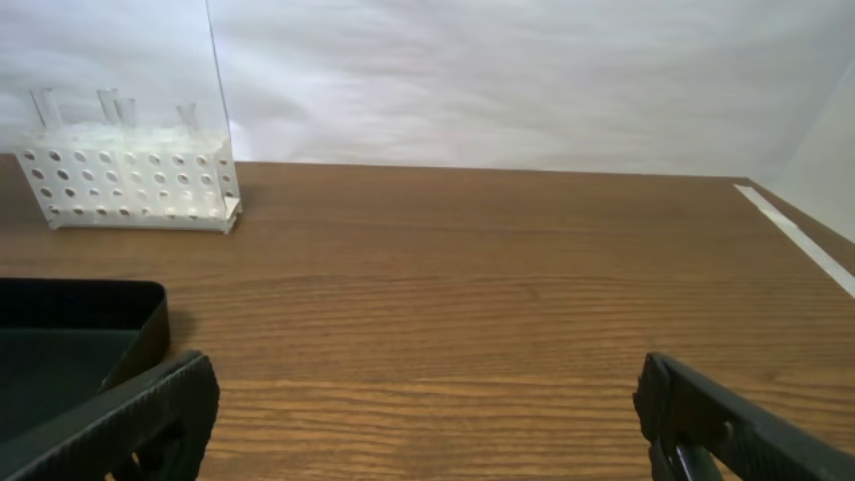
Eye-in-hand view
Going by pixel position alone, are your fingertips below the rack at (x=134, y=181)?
Yes.

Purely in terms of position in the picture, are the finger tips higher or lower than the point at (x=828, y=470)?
In the picture, the finger tips appear higher than the point at (x=828, y=470).

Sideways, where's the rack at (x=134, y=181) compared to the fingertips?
Approximately 29.8 centimeters left.

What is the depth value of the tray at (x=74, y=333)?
Approximately 32.0 centimeters.

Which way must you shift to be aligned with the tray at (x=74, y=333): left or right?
Left, no doubt.

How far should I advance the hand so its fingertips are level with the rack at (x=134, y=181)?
Something like 29.1 centimeters.

